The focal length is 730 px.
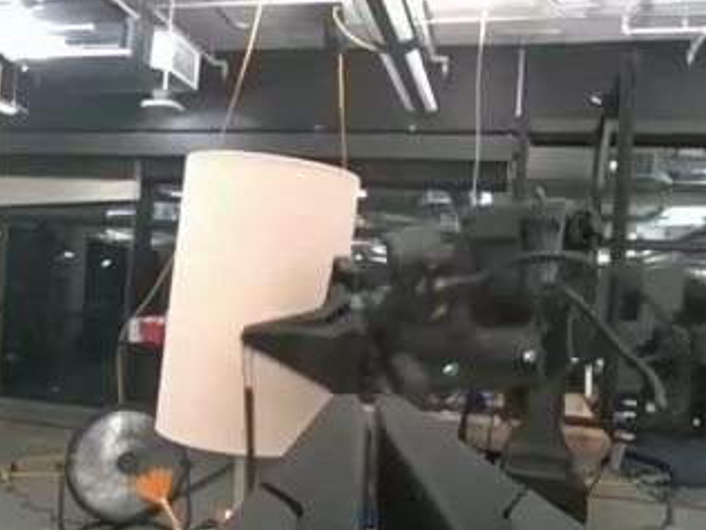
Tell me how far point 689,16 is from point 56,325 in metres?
4.434

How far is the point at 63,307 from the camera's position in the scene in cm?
493.2

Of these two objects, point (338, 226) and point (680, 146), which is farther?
point (680, 146)

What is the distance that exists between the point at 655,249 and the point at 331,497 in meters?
4.764

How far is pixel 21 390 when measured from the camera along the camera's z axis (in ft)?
16.162

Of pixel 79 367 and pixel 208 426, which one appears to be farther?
pixel 79 367

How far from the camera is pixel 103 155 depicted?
508.1 centimetres

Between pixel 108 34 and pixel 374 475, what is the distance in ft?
16.139

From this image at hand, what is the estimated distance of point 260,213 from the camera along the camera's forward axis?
58.7cm

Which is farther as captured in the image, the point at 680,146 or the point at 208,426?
the point at 680,146

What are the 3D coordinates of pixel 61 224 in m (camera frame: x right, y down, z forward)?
(-2.041, -0.279, 4.984)

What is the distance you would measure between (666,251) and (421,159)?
1604 mm

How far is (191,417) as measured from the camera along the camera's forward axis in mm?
600

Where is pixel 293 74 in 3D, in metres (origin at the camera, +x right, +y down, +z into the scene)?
(-0.411, -1.296, 5.014)

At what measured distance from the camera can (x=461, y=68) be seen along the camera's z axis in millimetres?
4773

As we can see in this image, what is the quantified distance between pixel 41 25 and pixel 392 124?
2331 mm

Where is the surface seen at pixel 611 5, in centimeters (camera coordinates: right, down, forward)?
(145.7, -146.4, 422.8)

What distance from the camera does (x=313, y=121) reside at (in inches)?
195.07

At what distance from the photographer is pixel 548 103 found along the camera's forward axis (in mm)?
4663

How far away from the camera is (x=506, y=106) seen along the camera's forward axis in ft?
15.461

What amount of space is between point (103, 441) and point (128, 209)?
233.1cm
